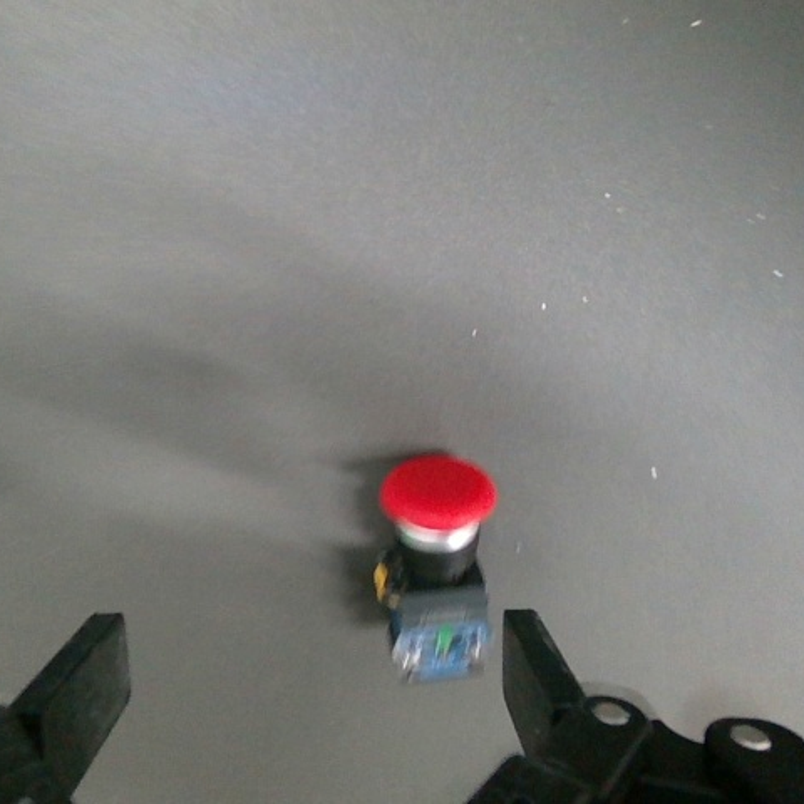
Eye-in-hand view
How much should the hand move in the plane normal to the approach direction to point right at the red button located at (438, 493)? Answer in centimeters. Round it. Right: 4 cm; up: 3 cm.
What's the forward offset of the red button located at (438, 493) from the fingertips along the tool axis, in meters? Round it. 0.05 m.
